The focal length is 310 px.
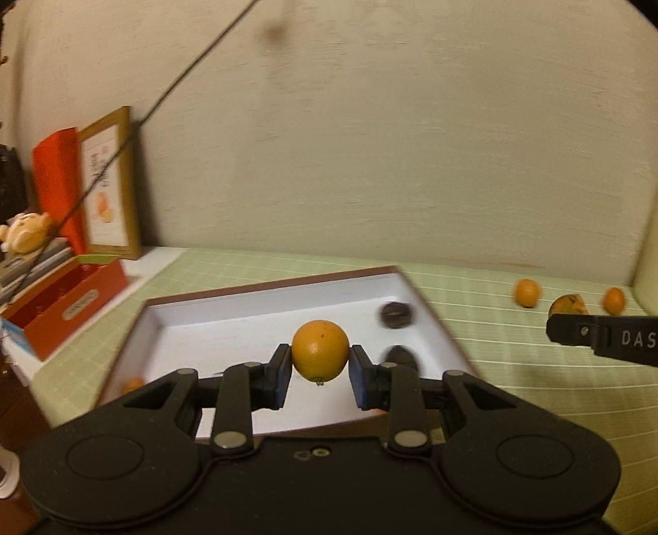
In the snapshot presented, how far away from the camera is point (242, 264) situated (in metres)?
0.511

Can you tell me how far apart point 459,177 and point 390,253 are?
17.4 cm

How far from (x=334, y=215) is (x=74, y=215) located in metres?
0.711

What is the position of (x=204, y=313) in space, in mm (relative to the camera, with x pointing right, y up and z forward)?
(-150, -44, 368)

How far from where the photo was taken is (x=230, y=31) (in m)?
0.392

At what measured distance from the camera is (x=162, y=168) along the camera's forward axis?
56.9 cm

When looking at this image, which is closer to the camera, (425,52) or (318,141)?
(425,52)

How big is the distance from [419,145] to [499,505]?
0.462 metres

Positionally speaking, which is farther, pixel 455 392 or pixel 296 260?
pixel 296 260

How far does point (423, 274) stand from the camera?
44.5cm

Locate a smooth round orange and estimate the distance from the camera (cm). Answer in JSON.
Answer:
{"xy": [320, 350], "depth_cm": 14.2}

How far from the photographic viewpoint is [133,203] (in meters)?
0.565

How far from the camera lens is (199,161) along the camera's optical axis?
1.762 feet

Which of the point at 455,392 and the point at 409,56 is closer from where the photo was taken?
the point at 455,392

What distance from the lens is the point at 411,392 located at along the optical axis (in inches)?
3.22

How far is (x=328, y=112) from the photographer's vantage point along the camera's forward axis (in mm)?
429

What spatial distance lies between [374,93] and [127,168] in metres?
0.519

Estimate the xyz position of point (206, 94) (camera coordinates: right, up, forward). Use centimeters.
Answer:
(-21.5, 34.3, 46.5)
